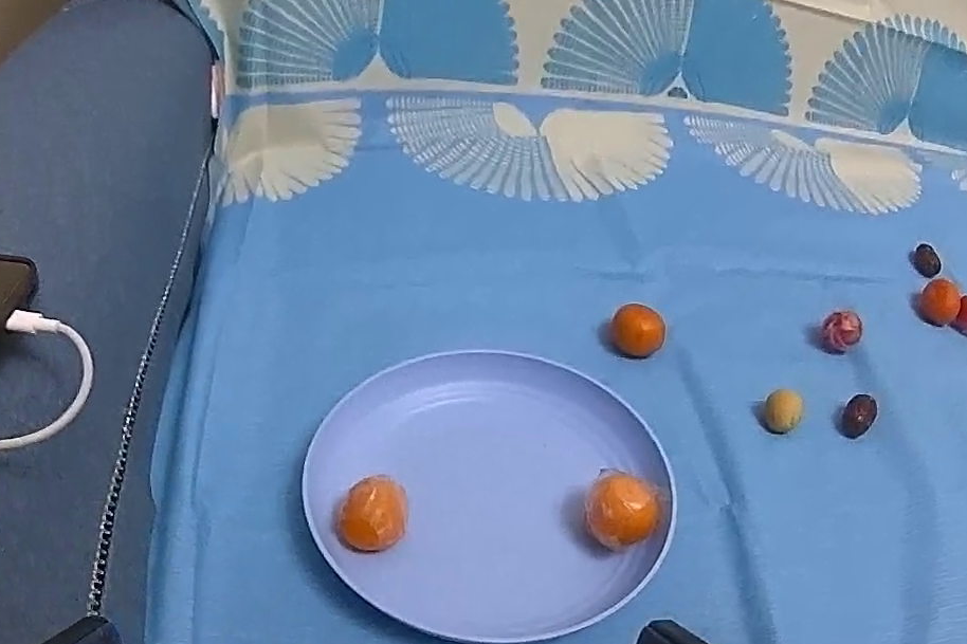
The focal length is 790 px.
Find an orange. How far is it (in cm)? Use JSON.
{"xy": [375, 510], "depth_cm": 39.8}
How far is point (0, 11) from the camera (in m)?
0.831
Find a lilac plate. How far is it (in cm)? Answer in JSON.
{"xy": [498, 442], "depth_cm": 45.8}
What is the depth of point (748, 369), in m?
0.502
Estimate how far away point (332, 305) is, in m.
0.560
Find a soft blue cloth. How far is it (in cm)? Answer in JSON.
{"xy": [910, 557], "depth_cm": 38.9}
